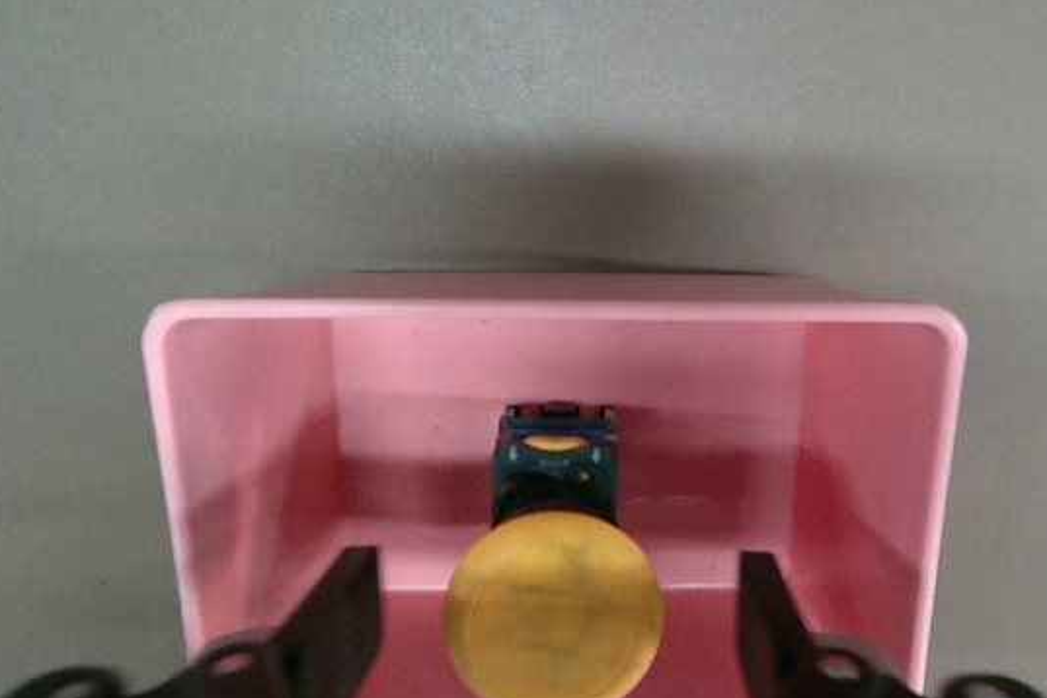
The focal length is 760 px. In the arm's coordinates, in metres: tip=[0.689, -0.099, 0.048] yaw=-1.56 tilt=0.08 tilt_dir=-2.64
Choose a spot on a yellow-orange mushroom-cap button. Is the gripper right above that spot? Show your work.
Yellow-orange mushroom-cap button: pixel (556, 620)
Spot straight below the gripper: (565, 581)
Offset right in the picture: about -0.001 m
Offset up in the picture: about 0.012 m (as if seen from straight overhead; perspective puts the point's pixel below the landing spot)
Picture right, in the arm's axes = (cos(yaw), sin(yaw)) = (cos(-1.56), sin(-1.56)) = (0.011, -1.000)
Picture up, in the arm's axes = (-sin(yaw), cos(yaw)) = (1.000, 0.011)
Move = offset right * picture right + offset up * picture up = -0.001 * (0.011, -1.000) + 0.012 * (1.000, 0.011) = (0.012, 0.001) m
Target = tip + move = (0.689, -0.099) + (0.012, 0.001) = (0.701, -0.098) m
Length of the move = sqrt(0.012^2 + 0.001^2) = 0.012 m
Lined up (within 0.02 m)? 0.012 < 0.02, so yes
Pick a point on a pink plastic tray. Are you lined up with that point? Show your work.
Pink plastic tray: pixel (876, 420)
Spot straight below the gripper: (565, 581)
Offset right in the picture: about 0.069 m
Offset up in the picture: about 0.033 m
Picture right, in the arm's axes = (cos(yaw), sin(yaw)) = (cos(-1.56), sin(-1.56)) = (0.011, -1.000)
Picture up, in the arm's axes = (-sin(yaw), cos(yaw)) = (1.000, 0.011)
Move = offset right * picture right + offset up * picture up = 0.069 * (0.011, -1.000) + 0.033 * (1.000, 0.011) = (0.034, -0.069) m
Target = tip + move = (0.689, -0.099) + (0.034, -0.069) = (0.723, -0.168) m
Length of the move = sqrt(0.034^2 + (-0.069)^2) = 0.077 m
Lined up (within 0.02 m)? 0.077 >= 0.02, so no
